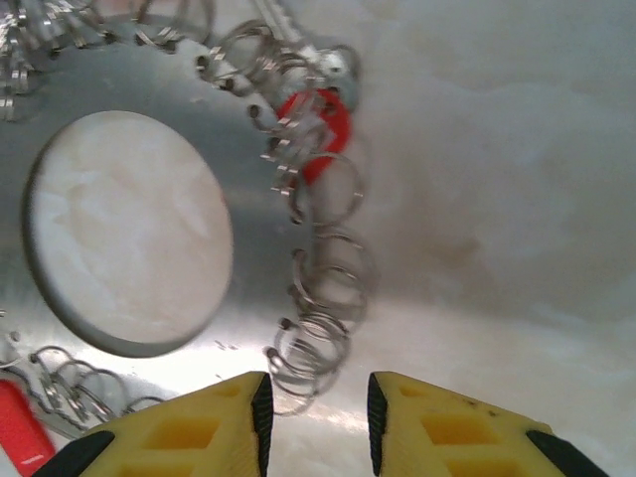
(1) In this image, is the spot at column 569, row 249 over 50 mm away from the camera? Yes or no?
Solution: yes
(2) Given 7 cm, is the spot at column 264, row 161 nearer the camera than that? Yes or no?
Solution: no
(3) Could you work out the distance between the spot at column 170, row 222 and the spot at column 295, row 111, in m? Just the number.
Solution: 0.057
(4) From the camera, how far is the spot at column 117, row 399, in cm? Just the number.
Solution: 15.1
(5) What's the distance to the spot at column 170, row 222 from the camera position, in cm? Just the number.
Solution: 13.5
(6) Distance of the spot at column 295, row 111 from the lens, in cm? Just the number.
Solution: 11.8
